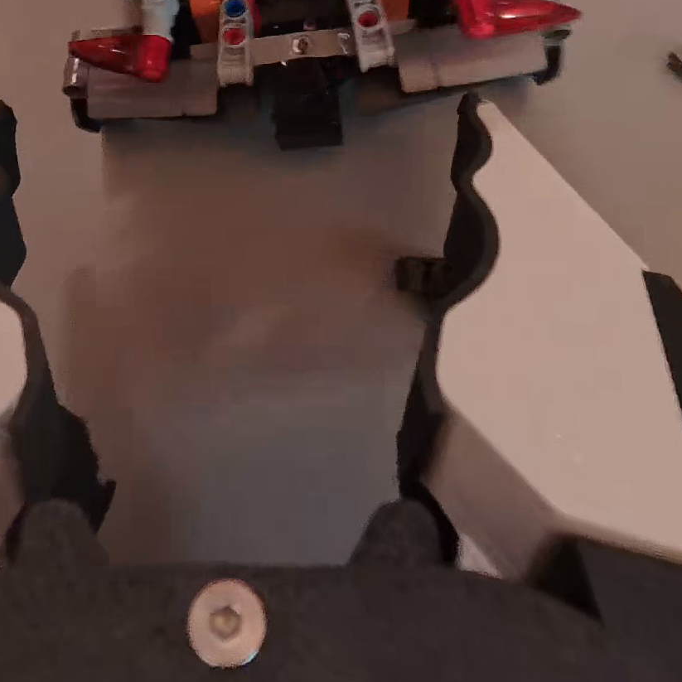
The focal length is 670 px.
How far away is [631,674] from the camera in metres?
0.059

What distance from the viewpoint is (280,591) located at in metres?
0.058

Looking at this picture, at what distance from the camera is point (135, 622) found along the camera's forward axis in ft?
0.180

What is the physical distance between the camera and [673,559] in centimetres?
7.0

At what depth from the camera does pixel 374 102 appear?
0.511 ft

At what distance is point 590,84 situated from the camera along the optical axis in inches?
6.97

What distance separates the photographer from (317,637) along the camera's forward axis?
0.186 ft
